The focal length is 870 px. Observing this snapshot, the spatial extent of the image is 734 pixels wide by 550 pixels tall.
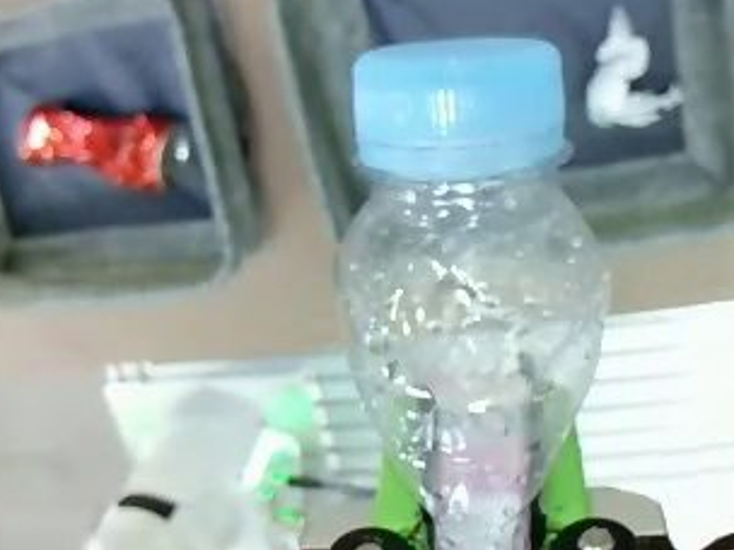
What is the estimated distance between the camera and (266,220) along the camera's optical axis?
67.9 cm

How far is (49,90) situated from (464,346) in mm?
636

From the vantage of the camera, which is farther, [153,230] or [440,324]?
[153,230]

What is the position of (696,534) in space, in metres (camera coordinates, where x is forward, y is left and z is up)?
(0.883, -0.350, -0.284)

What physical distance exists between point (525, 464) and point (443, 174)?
4.0 cm

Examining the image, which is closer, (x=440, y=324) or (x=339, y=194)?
(x=440, y=324)

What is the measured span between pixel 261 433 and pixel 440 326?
825 mm

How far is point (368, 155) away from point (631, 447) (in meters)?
0.798

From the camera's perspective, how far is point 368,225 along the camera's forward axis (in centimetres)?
12.4

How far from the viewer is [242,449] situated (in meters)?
0.883

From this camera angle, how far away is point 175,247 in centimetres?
69.3

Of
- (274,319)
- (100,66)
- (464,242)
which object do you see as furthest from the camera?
(274,319)

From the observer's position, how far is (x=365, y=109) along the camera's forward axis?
119 millimetres

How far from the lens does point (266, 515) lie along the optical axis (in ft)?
2.940

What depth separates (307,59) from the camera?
0.574m

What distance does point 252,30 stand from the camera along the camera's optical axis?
62.0 centimetres

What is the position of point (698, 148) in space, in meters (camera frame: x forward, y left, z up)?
(0.571, -0.226, 0.086)
